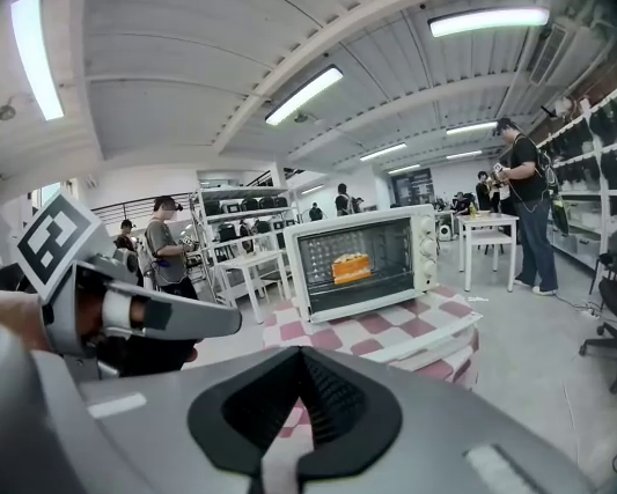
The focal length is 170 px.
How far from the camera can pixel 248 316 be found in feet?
6.935

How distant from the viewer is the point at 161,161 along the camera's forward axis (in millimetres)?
2304

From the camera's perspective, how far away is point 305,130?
309.7 centimetres

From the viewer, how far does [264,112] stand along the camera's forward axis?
231.7 cm

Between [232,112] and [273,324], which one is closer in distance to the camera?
[273,324]

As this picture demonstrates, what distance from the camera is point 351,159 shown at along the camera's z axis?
4.670 metres

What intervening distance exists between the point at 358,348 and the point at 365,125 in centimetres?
385.1

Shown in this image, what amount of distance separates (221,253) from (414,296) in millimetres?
2910

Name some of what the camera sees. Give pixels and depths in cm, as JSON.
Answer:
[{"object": "oven", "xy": [361, 260], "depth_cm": 47.8}]

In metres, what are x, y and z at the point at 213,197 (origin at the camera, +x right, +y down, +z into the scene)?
(-1.537, -0.836, 2.598)

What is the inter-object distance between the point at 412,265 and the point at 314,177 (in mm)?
4613

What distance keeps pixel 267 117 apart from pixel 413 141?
12.101ft

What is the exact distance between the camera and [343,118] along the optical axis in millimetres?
2895

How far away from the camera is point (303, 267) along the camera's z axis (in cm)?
43.4

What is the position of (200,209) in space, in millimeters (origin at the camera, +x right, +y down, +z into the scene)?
(-1525, -552, 2233)

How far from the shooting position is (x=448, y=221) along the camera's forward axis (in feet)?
11.877

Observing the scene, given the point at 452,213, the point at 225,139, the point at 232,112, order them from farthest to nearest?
the point at 452,213
the point at 225,139
the point at 232,112

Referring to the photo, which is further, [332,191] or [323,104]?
[332,191]
